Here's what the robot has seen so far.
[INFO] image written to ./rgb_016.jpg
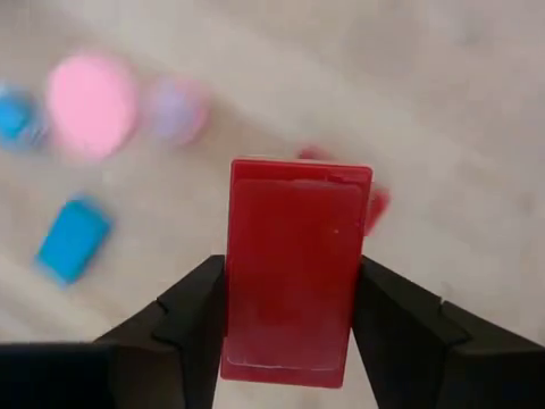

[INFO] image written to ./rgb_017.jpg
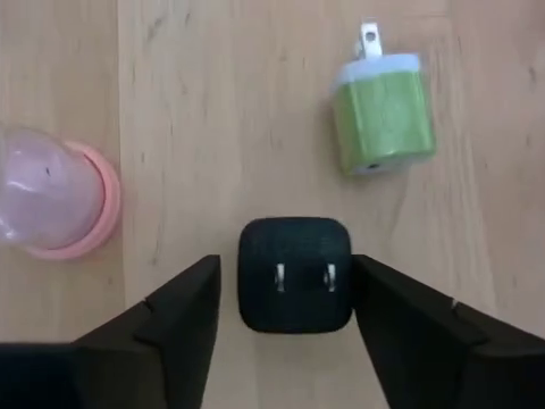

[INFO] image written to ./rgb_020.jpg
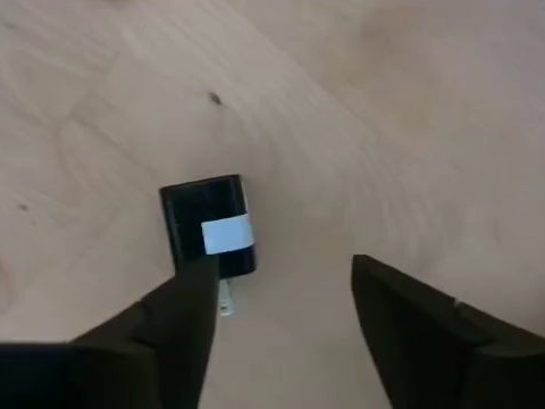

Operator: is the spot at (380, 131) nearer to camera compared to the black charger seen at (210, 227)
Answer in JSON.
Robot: {"estimate": false}
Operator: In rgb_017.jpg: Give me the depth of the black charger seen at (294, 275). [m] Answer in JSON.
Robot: {"estimate_m": 0.096}
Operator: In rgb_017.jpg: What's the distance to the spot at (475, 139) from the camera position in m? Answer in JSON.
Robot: {"estimate_m": 0.152}
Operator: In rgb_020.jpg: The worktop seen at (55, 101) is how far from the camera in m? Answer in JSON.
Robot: {"estimate_m": 0.161}
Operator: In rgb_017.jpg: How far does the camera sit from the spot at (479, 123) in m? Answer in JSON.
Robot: {"estimate_m": 0.153}
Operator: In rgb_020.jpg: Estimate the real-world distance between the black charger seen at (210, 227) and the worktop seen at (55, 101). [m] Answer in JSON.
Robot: {"estimate_m": 0.098}
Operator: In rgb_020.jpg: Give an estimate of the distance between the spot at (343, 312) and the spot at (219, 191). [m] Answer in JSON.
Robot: {"estimate_m": 0.086}
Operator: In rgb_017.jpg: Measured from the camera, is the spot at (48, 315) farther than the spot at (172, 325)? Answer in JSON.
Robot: {"estimate": true}
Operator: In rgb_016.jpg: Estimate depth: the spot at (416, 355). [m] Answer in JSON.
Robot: {"estimate_m": 0.068}
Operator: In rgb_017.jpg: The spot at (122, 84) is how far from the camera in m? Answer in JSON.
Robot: {"estimate_m": 0.142}
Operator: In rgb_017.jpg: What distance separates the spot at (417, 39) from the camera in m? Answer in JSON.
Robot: {"estimate_m": 0.156}
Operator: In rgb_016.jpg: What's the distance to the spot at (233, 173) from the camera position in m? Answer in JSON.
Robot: {"estimate_m": 0.087}
